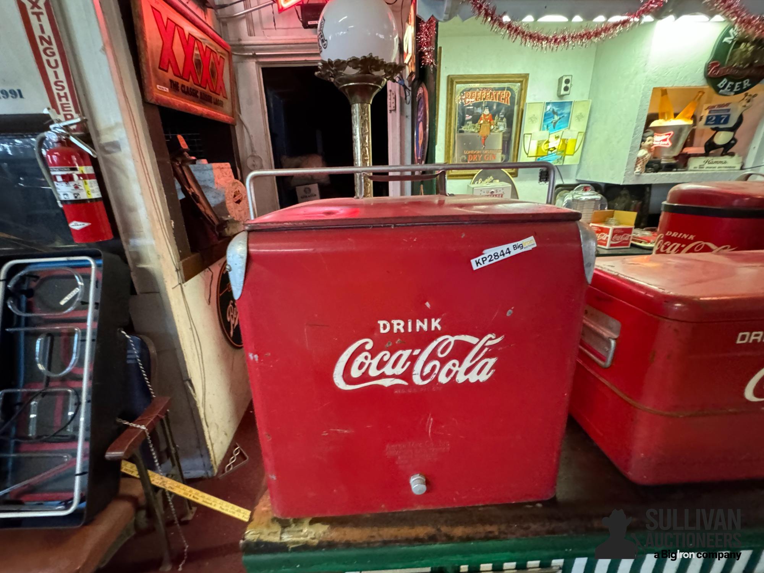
The Euclidean distance from the brass lamp base stand at x=360, y=102 to the cooler lid at x=408, y=213 measures 785 mm.
The real-world distance between the red coca-cola cooler at x=411, y=348 and the spot at pixel x=91, y=104 is approximately 992 mm.
A string stretched from the yardstick ruler at x=191, y=493 to the spot at pixel x=51, y=406 would measure 402 mm.
From the spot at pixel x=371, y=287 to the spot at pixel x=429, y=395 it is 165 mm.
Between the yardstick ruler at x=191, y=493 and the cooler lid at x=408, y=213, the more distant from the lens is the yardstick ruler.
